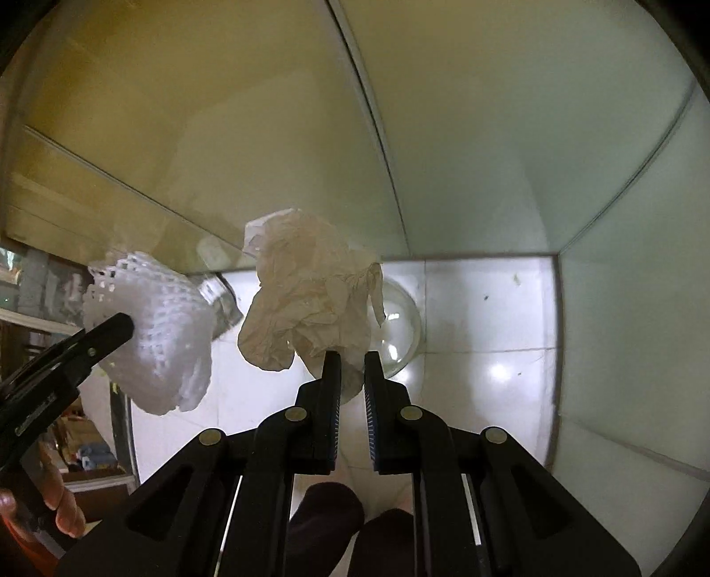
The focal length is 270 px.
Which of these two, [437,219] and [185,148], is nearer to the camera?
[185,148]

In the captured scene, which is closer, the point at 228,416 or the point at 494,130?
the point at 494,130

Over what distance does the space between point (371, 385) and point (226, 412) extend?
0.74m

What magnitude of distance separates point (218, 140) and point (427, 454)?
278mm

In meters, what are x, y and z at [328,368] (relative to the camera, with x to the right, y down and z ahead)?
(-0.007, 0.028, 0.099)

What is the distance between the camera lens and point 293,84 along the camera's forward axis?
0.15 m

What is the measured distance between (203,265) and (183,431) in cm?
57.0

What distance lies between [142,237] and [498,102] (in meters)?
0.61

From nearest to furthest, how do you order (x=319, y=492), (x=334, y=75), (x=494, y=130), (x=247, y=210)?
1. (x=334, y=75)
2. (x=494, y=130)
3. (x=247, y=210)
4. (x=319, y=492)

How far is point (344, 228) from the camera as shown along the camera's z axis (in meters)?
0.43

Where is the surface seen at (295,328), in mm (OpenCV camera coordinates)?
(-21, 14, 109)

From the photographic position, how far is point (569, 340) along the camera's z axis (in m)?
0.41

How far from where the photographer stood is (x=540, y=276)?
0.50 meters

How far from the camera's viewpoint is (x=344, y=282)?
0.395 ft

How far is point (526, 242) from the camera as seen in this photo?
0.42m

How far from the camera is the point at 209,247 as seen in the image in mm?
515

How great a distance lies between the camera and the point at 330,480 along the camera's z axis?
537 mm

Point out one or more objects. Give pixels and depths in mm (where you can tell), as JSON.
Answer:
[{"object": "crumpled paper wad", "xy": [311, 293], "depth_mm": 115}, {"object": "possibly glass bulb", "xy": [400, 320]}]
